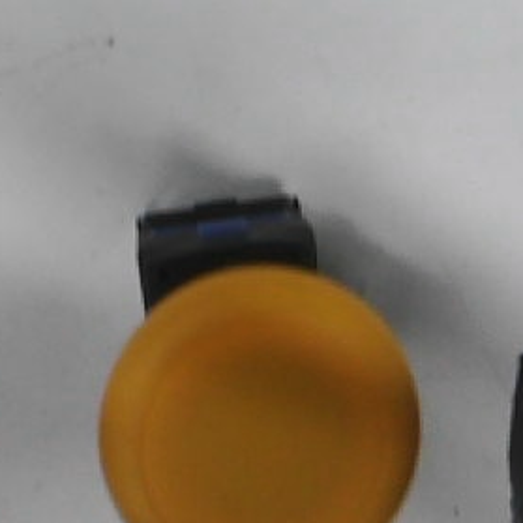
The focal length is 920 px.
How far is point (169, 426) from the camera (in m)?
0.11
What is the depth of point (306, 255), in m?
0.15
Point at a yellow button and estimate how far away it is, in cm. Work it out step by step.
Pixel: (261, 422)
Edge pixels: (102, 428), (418, 428)
Span in the image = 418 − 102 = 316 px
True span ≈ 3.8 cm
Depth = focal length × true span / span in the image = 920 × 3.8 / 316 = 11.1 cm
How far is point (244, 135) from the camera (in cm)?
17.9
